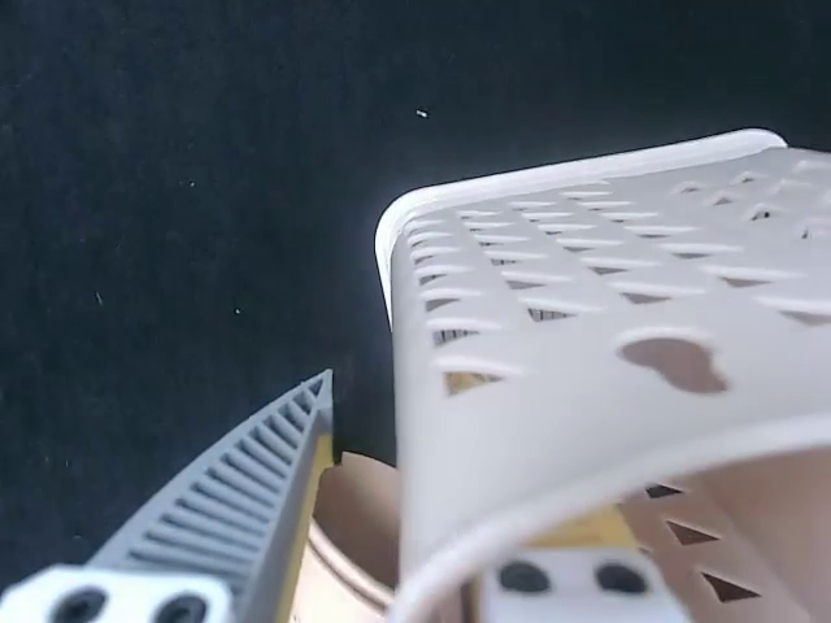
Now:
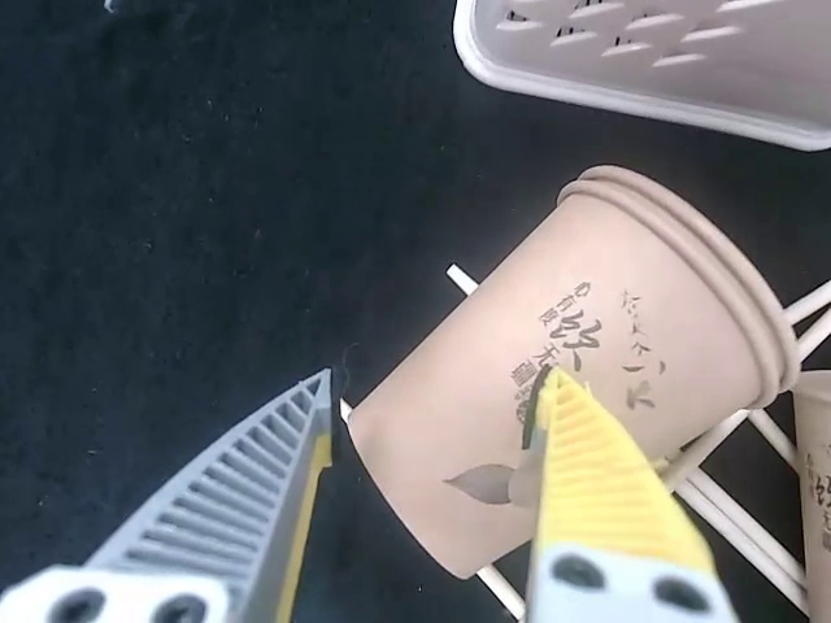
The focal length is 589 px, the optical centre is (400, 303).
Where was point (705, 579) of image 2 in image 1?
on the gripper
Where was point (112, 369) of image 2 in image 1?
out of view
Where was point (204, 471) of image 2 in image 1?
on the gripper
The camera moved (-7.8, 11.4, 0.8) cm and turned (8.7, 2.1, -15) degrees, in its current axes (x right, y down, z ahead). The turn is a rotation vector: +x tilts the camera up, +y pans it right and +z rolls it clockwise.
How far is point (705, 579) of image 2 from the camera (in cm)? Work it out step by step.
Same point in image 1: it moves with the camera, so can't triangulate
Depth by eye ≈ 7.7 cm
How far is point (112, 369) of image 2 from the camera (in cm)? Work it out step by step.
Same point in image 1: out of view, so can't triangulate
Depth by eye ≈ 18.2 cm
